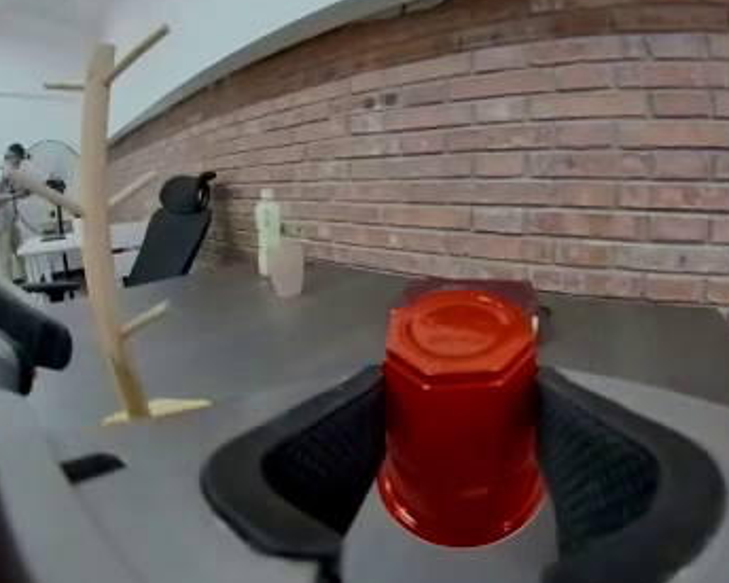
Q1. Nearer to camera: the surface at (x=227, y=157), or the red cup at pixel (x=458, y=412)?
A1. The red cup at pixel (x=458, y=412) is closer to the camera.

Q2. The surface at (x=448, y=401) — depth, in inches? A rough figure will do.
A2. It's about 4 inches away.

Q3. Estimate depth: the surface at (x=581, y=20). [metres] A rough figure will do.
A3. I'd say 0.37 metres.

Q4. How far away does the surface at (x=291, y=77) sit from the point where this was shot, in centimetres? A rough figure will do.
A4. It's about 92 centimetres away.

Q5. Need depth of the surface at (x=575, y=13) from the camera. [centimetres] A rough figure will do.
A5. That's 37 centimetres.

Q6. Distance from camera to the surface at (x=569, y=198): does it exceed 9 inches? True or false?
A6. true

